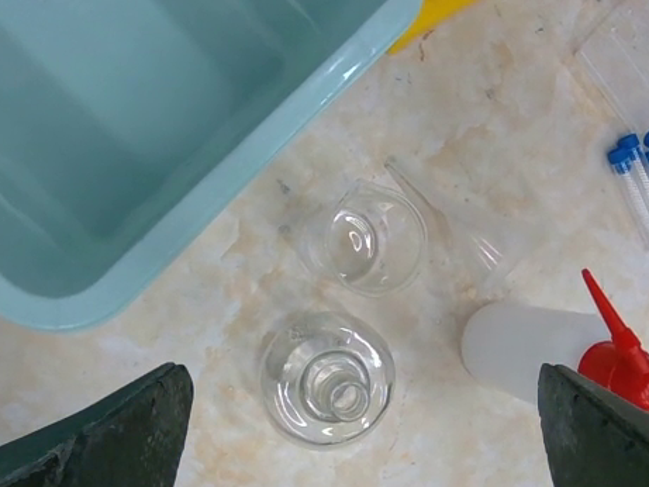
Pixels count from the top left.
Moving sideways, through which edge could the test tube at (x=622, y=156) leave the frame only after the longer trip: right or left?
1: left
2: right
1

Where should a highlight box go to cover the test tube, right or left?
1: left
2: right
2

